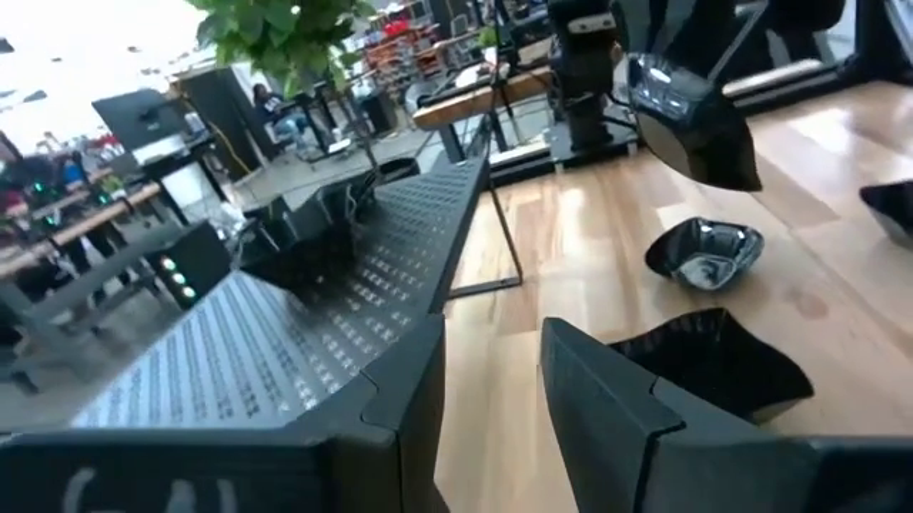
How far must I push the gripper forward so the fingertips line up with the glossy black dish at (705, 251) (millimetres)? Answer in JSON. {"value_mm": 282}
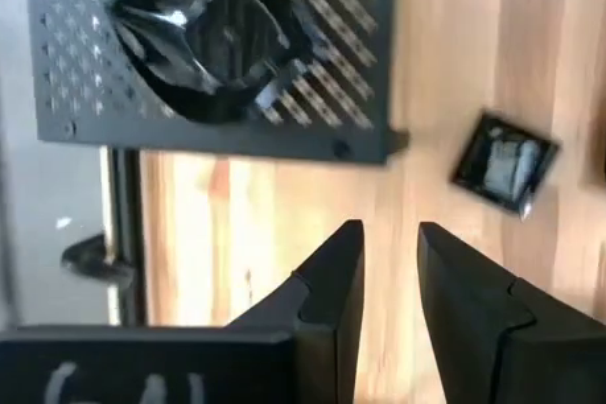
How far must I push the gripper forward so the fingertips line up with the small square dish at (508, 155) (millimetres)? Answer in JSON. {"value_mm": 206}
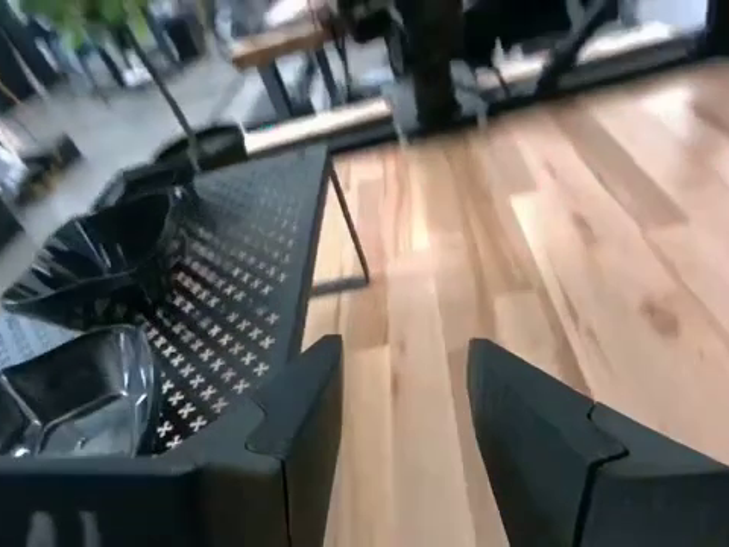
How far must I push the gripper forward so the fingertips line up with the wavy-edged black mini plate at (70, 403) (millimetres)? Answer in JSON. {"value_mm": 92}
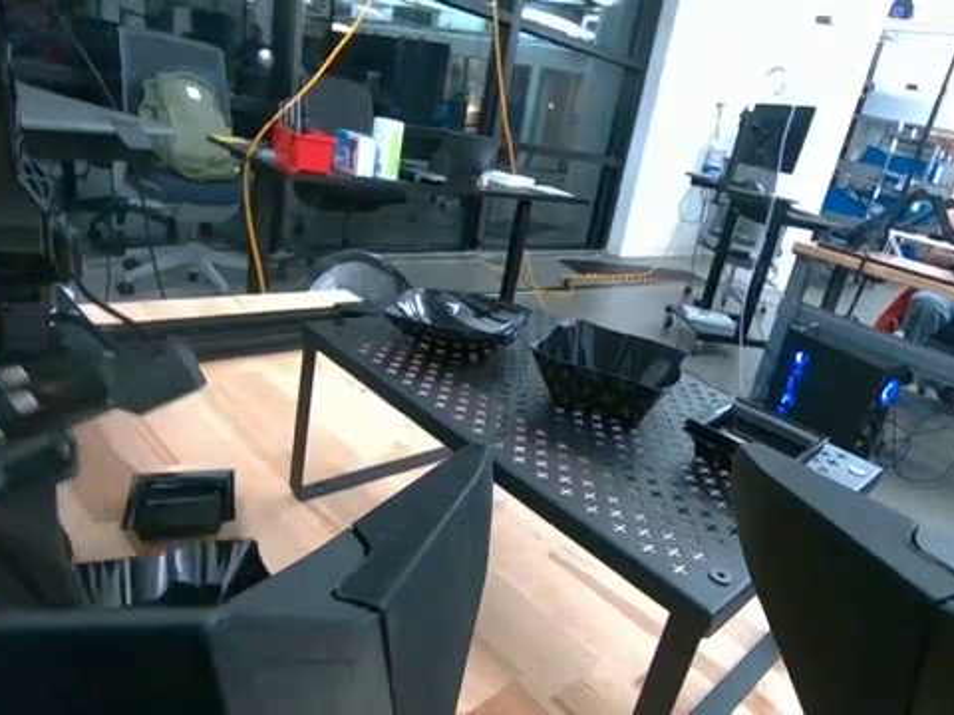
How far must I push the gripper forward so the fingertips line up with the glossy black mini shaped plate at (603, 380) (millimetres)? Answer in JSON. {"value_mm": 246}
